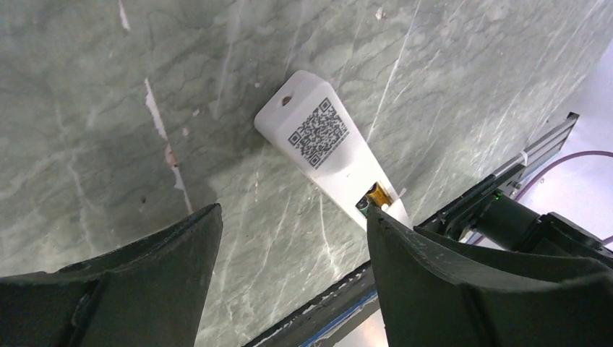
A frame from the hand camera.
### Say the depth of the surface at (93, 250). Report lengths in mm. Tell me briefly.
Roughly 129 mm.

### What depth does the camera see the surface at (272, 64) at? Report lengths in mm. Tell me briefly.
135 mm or so.

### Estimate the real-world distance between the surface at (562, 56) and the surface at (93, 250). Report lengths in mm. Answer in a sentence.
That's roughly 463 mm.

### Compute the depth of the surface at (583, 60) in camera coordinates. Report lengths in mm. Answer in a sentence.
It's about 401 mm away.

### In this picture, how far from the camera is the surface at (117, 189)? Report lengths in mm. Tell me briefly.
Roughly 122 mm from the viewpoint.

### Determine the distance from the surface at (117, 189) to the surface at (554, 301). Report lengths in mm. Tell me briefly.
About 135 mm.

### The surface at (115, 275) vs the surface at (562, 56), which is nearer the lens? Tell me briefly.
Looks like the surface at (115, 275).

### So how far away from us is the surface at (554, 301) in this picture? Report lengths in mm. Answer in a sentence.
It's 42 mm away.

